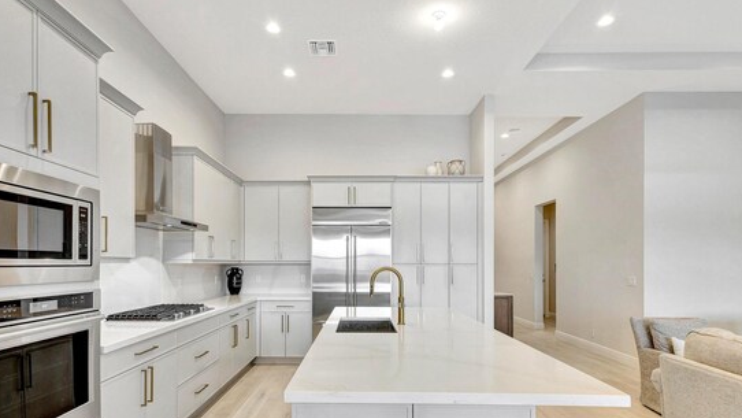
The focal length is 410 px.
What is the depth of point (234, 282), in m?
5.195
